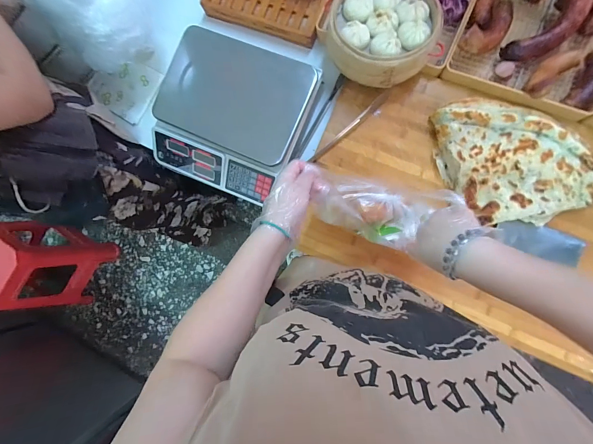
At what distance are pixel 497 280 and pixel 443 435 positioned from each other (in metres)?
0.215

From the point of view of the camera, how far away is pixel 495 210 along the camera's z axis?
55.2 cm

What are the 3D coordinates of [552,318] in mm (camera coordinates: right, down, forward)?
(264, 100, 291)

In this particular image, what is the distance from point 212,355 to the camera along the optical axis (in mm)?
319

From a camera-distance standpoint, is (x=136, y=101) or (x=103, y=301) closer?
(x=136, y=101)

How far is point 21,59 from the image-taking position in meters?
0.483

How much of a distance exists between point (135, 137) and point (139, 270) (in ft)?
3.429

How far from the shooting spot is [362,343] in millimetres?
228

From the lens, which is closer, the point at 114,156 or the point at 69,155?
the point at 69,155

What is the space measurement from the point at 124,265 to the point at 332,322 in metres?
1.614

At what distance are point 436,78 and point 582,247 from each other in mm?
461

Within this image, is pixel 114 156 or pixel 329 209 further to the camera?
pixel 114 156

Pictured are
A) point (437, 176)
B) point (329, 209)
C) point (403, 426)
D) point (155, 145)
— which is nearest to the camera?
point (403, 426)

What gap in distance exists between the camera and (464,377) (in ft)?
0.684

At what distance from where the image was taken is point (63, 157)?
54.8 cm

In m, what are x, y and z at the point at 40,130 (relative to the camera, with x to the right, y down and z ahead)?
(-0.460, -0.165, 0.506)

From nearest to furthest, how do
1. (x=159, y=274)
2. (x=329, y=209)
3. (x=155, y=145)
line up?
1. (x=329, y=209)
2. (x=155, y=145)
3. (x=159, y=274)

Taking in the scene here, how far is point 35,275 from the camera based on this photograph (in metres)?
1.239

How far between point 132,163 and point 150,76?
0.243 m

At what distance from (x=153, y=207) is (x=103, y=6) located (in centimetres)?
50.0

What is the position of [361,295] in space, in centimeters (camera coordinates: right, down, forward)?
(7.9, 9.0, 34.6)

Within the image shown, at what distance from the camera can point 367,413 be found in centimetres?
18.0

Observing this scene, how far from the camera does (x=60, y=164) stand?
1.804 ft
